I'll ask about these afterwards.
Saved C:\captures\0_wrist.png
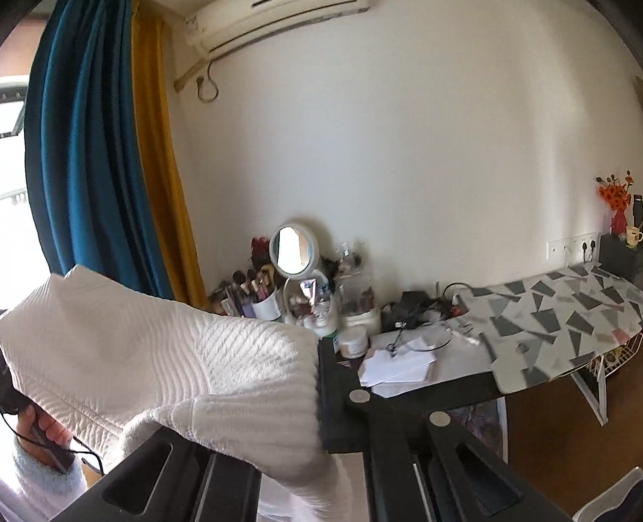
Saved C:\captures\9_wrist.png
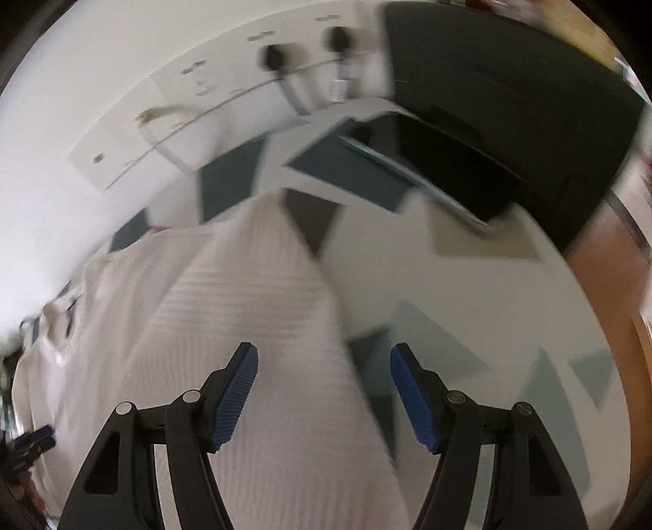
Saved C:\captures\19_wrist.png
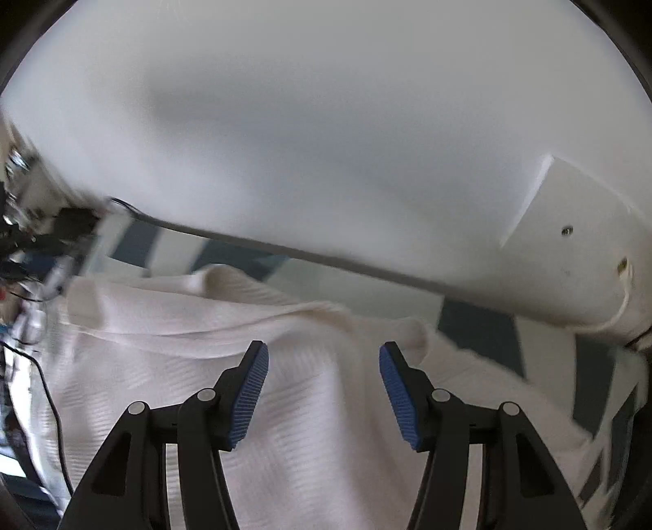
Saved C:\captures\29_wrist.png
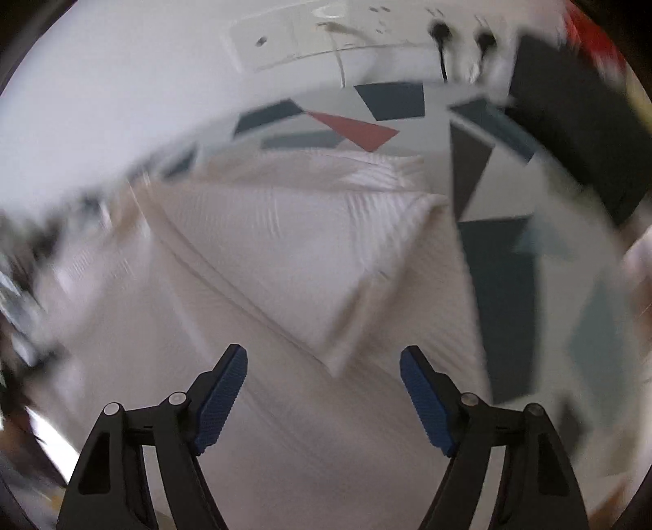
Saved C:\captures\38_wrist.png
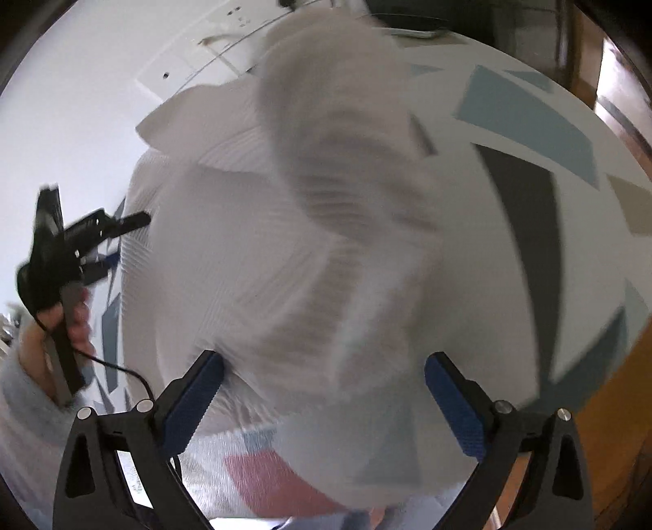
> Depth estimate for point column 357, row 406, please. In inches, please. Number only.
4.8
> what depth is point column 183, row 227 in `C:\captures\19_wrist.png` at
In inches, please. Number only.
11.5
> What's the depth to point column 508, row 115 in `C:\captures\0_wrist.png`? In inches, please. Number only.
27.6
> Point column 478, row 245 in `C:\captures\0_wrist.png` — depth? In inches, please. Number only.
34.6
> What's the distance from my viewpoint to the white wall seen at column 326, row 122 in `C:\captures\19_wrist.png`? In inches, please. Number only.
5.1
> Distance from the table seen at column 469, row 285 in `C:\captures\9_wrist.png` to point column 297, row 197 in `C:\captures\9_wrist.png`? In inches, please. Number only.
6.0
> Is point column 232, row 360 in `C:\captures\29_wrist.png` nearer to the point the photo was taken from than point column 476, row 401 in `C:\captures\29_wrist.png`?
No.
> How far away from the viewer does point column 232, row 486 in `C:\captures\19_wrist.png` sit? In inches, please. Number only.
4.5
